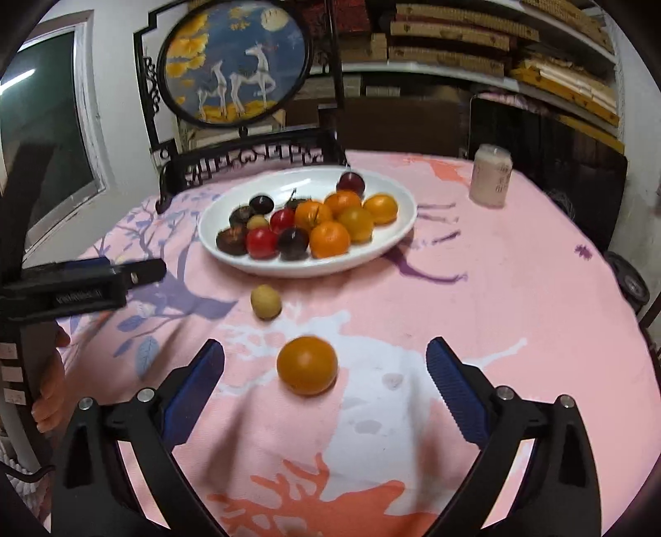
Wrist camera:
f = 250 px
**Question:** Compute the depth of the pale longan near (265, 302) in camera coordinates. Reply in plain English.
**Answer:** The z-distance from the camera to the pale longan near (265, 302) is 0.188 m.

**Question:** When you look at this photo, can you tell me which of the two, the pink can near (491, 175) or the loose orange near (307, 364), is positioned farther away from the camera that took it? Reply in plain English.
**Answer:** Of the pink can near (491, 175) and the loose orange near (307, 364), the camera is farther from the pink can.

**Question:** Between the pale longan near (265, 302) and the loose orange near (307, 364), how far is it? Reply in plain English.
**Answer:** The real-world distance between the loose orange near (307, 364) and the pale longan near (265, 302) is approximately 0.069 m.

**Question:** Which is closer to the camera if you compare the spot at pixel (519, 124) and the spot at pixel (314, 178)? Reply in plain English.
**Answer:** In the depth comparison of the spot at pixel (519, 124) and the spot at pixel (314, 178), the closer one is the spot at pixel (314, 178).

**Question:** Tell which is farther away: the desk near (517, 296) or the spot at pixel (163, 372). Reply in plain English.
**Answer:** Between the desk near (517, 296) and the spot at pixel (163, 372), the more distant from the lens is the desk near (517, 296).

